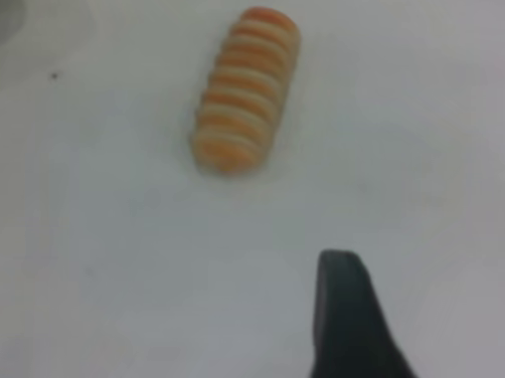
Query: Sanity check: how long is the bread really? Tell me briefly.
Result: Best guess, 14.2 cm.
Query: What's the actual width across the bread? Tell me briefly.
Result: Maybe 6.3 cm.
